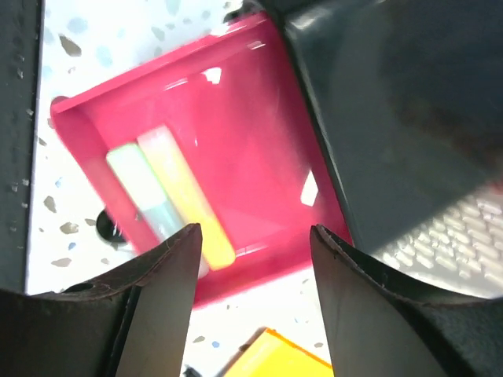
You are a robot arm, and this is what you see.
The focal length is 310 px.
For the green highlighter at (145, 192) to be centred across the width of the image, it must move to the right.
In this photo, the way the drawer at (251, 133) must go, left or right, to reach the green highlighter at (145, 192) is left.
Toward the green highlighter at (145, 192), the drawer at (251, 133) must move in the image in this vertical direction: down.
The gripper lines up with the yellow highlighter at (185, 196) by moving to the left.
